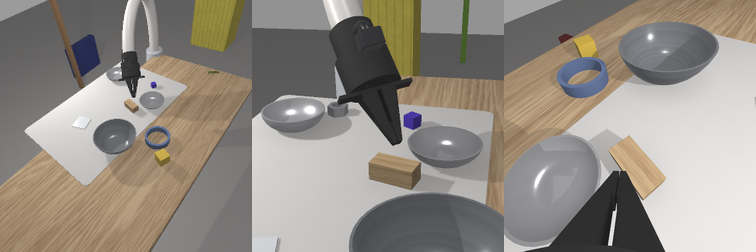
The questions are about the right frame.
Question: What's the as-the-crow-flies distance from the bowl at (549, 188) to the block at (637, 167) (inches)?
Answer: 4.3

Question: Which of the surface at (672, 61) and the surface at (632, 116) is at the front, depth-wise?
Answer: surface at (632, 116)

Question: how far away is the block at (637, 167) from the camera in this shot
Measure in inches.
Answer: 5.4

